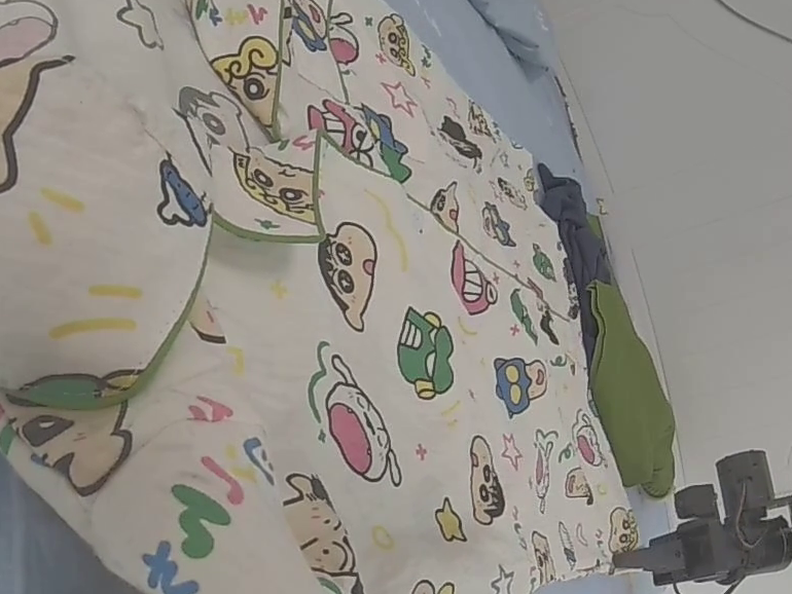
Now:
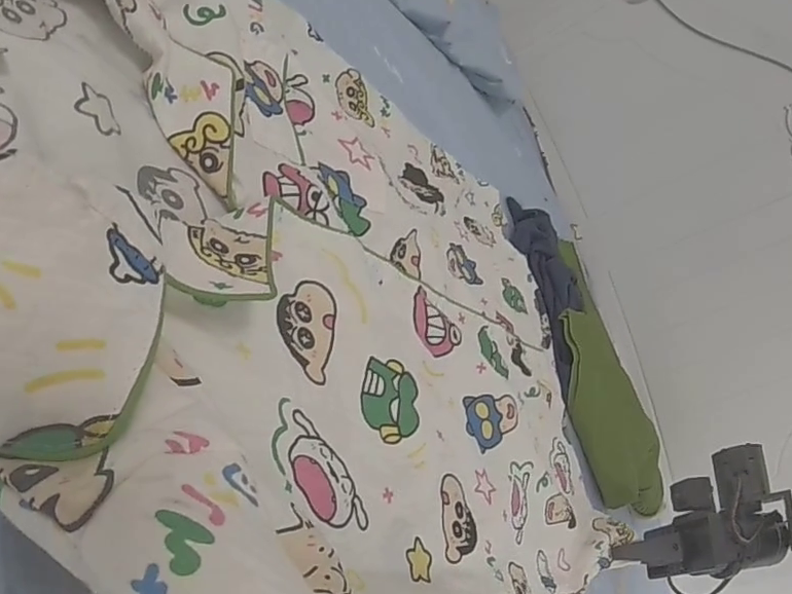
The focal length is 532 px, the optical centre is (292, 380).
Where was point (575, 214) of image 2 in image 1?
[602, 189]
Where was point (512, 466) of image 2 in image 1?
[538, 433]
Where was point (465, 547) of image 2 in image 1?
[493, 511]
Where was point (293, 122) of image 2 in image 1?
[337, 60]
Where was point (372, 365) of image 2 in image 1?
[410, 315]
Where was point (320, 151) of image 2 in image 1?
[363, 92]
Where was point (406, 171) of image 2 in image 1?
[445, 123]
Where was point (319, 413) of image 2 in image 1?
[357, 360]
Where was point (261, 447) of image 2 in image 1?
[297, 393]
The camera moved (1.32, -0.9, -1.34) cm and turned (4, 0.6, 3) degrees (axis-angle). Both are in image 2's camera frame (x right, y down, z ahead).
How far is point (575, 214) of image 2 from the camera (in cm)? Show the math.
In image 1: (602, 189)
Lens distortion: too large to triangulate
Estimated depth ~ 109.3 cm
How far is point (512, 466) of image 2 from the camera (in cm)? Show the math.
In image 1: (538, 433)
Lens distortion: too large to triangulate
Estimated depth ~ 38.3 cm
